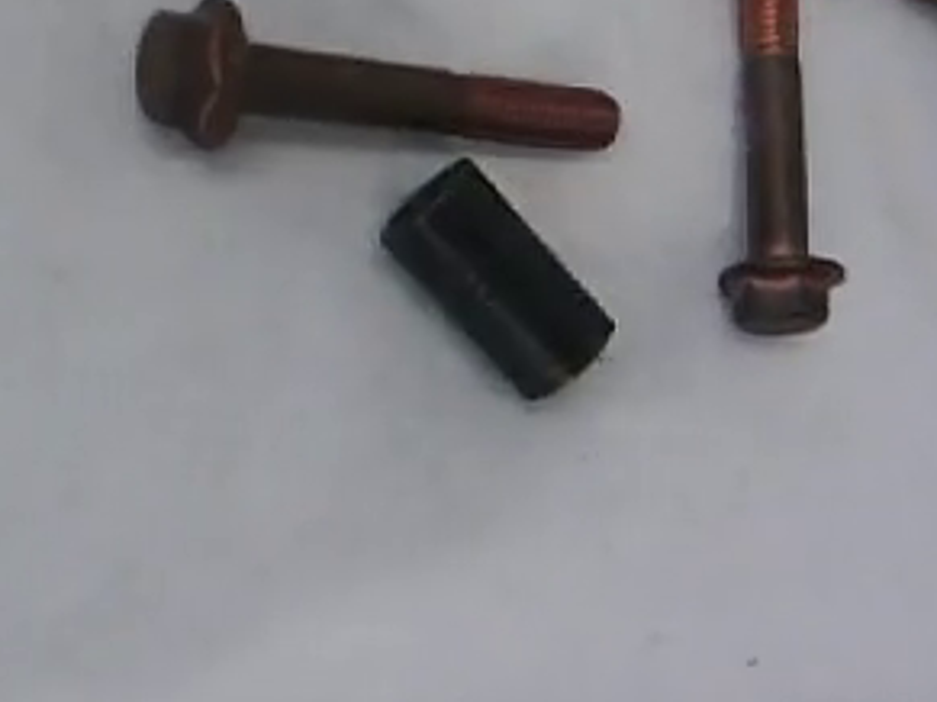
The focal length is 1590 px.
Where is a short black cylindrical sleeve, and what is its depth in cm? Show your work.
Pixel: (494, 278)
Edges: (415, 190), (579, 376)
Apparent span = √((579 − 415)² + (376 − 190)²) = 248 px
Real span ≈ 3.6 cm
Distance = focal length × real span ÷ apparent span = 1590 × 3.6 ÷ 248 = 23.1 cm
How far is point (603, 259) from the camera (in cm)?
25.1
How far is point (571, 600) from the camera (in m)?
0.24
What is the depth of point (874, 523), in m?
0.27
